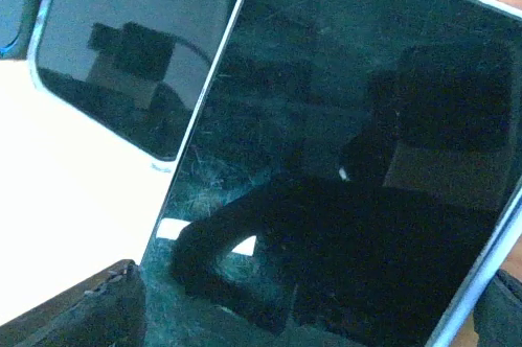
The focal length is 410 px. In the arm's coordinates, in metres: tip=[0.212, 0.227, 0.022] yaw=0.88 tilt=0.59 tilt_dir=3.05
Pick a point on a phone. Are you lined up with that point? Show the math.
Phone: at (388, 118)
Where the gripper would land: (312, 281)
Error right in the image: about 0.018 m
Error up in the image: about 0.037 m
Image right, in the arm's axes = (cos(yaw), sin(yaw)) = (cos(0.88), sin(0.88)) = (0.637, 0.771)
Image up, in the arm's axes = (-sin(yaw), cos(yaw)) = (-0.771, 0.637)
Move = error right * image right + error up * image up = 0.018 * (0.637, 0.771) + 0.037 * (-0.771, 0.637) = (-0.017, 0.037) m
Goal = tip + move = (0.212, 0.227) + (-0.017, 0.037) = (0.195, 0.264) m
Length of the move = sqrt((-0.017)^2 + 0.037^2) = 0.041 m
Lined up (within 0.02 m)? 0.041 >= 0.02, so no
